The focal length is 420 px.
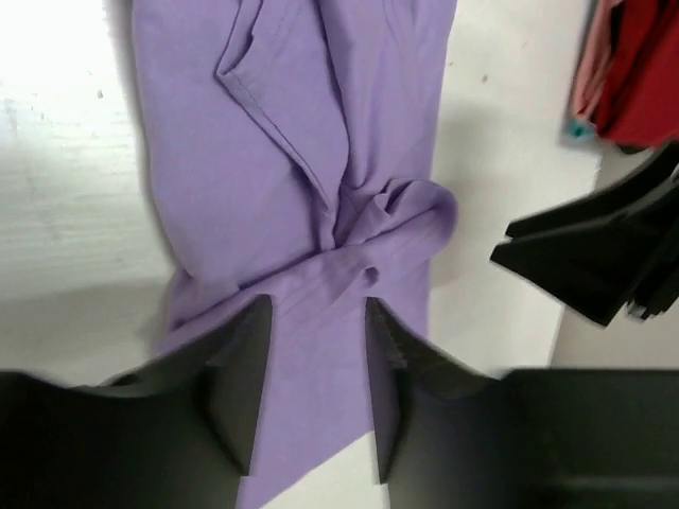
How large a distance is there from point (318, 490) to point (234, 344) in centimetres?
32.1

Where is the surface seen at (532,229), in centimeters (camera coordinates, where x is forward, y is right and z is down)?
(33.3, 16.1, -2.3)

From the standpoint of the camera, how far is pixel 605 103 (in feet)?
1.51

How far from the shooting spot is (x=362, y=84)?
0.799ft

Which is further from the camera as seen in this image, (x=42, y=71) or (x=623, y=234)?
(x=623, y=234)

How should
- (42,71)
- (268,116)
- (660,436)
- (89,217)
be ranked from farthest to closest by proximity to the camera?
(268,116)
(89,217)
(42,71)
(660,436)

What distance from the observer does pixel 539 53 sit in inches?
16.18

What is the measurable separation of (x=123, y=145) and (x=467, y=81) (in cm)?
27.7

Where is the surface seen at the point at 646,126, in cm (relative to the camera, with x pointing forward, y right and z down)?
(48.1, 36.8, -15.4)

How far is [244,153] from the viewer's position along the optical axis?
0.689 ft

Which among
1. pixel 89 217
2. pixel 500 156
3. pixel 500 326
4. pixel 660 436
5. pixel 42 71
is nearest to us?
pixel 660 436

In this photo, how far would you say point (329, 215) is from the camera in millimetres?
257

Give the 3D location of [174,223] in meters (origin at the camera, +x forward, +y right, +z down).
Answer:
(0.196, -0.074, -0.017)

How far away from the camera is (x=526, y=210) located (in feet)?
1.62

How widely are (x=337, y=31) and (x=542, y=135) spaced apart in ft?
1.12

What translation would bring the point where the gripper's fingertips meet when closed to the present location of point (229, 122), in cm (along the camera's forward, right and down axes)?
(5.2, -4.4, -8.3)

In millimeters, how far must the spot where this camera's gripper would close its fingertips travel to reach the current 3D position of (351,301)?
158

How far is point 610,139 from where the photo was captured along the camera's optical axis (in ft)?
1.54

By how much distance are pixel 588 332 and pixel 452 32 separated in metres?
0.63

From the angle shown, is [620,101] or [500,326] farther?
[500,326]

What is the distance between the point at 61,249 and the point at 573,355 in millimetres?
821

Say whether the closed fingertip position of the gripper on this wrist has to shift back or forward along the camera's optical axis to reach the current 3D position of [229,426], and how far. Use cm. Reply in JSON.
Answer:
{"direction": "back", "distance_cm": 6.1}

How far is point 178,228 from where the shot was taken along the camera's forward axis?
0.20 m

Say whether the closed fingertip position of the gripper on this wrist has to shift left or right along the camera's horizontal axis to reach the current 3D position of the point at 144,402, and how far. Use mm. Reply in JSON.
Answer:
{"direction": "left", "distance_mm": 18}

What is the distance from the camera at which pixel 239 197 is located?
21.4 cm

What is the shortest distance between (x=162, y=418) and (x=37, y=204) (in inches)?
6.01
